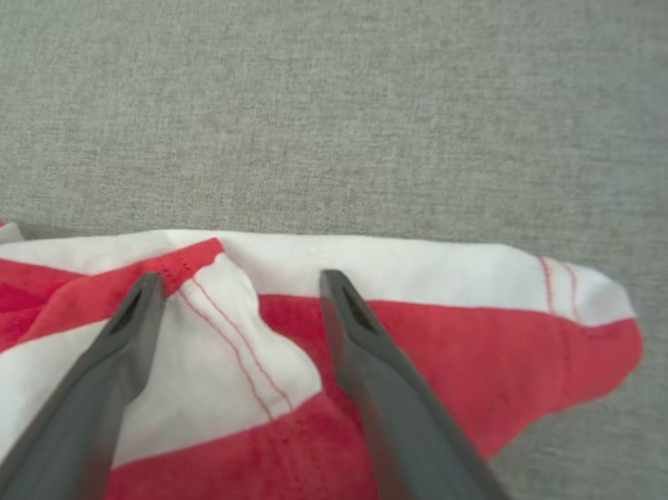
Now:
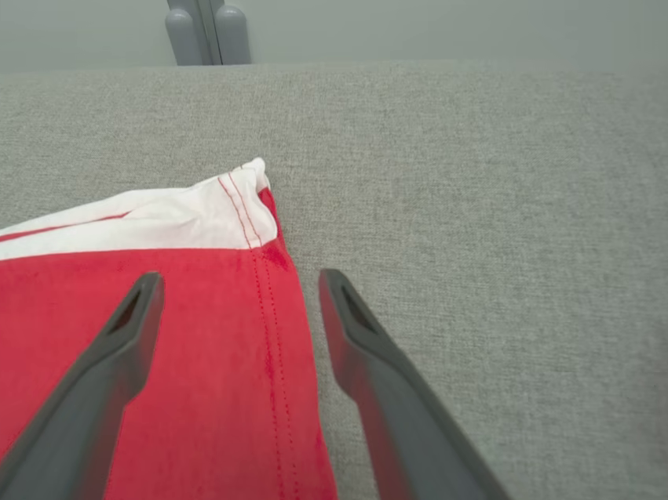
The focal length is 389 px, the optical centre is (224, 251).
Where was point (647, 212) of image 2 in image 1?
out of view
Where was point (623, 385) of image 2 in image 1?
out of view
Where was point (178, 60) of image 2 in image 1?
out of view
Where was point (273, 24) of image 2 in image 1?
out of view
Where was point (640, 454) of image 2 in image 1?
out of view
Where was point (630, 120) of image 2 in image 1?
out of view
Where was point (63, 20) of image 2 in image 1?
out of view
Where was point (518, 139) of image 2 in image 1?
out of view
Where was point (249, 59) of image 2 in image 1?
out of view
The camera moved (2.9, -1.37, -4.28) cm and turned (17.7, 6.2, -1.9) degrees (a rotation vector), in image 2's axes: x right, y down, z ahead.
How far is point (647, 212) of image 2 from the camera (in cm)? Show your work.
Same point in image 1: out of view, so can't triangulate
Depth by eye ≈ 16.9 cm
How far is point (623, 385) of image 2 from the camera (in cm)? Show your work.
Same point in image 1: out of view, so can't triangulate
Depth by eye ≈ 13.9 cm
